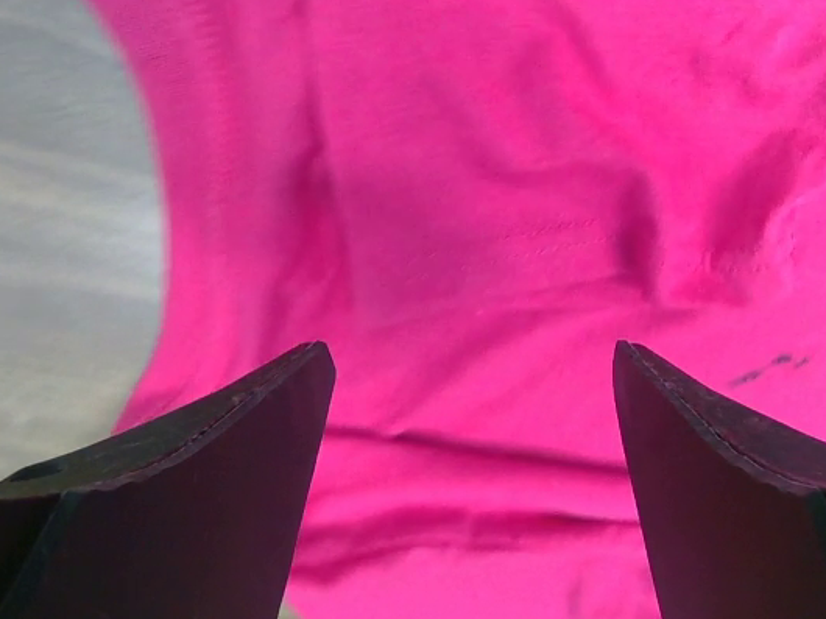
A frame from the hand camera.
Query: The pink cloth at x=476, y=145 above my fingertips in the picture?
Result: Yes.
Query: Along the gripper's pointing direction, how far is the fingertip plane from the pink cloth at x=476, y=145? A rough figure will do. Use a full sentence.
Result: Depth-wise, along the approach, the pink cloth at x=476, y=145 lies in front of the fingers by 0.07 m.
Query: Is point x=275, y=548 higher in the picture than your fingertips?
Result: No.
